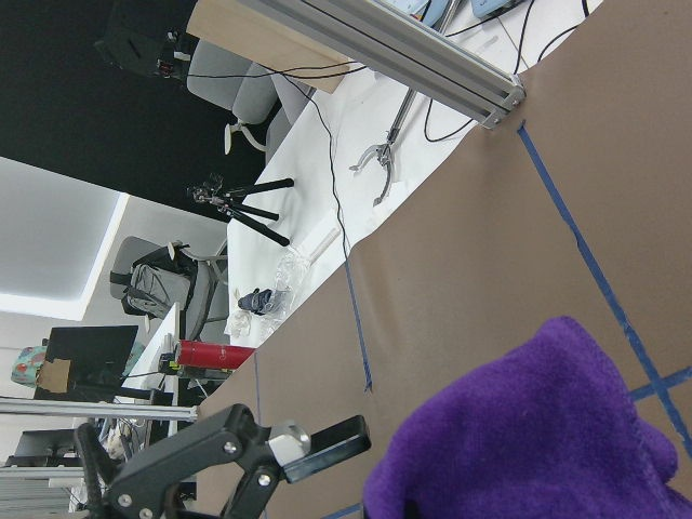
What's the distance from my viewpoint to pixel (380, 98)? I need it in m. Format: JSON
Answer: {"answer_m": 1.138}
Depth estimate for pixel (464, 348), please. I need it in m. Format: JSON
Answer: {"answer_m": 0.646}
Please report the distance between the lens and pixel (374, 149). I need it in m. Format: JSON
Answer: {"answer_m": 1.108}
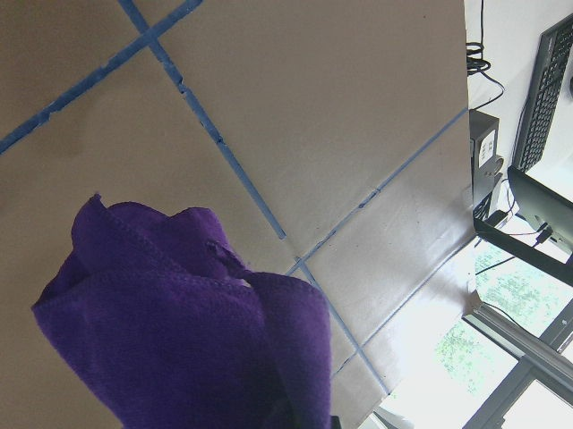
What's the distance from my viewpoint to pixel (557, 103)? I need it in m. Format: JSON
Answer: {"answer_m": 1.161}
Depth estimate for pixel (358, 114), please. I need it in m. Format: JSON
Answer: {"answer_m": 0.561}
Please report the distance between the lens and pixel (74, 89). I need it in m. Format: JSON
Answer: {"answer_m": 0.340}
